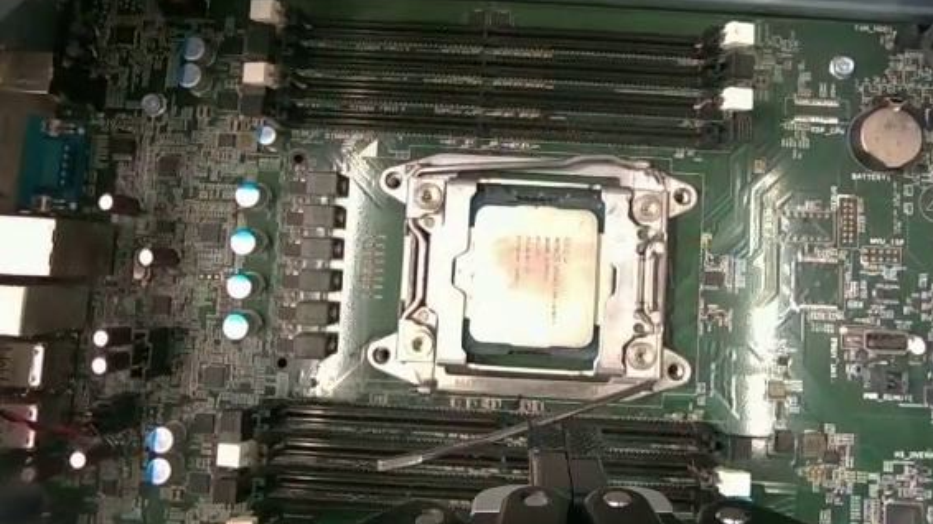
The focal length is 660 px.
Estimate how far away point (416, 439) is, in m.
0.208
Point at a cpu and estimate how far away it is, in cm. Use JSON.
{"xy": [533, 259], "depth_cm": 20.7}
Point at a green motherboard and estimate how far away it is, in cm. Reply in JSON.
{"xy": [793, 279], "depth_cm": 21.5}
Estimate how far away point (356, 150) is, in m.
0.218
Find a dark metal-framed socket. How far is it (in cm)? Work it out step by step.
Pixel: (422, 295)
Endpoints: (403, 269), (667, 282)
Size in the image = √((667 − 403)² + (282 − 269)²) = 264 px
True size ≈ 8.5 cm
Depth = focal length × true size ÷ size in the image = 660 × 8.5 ÷ 264 = 21.2 cm
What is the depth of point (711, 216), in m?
0.217
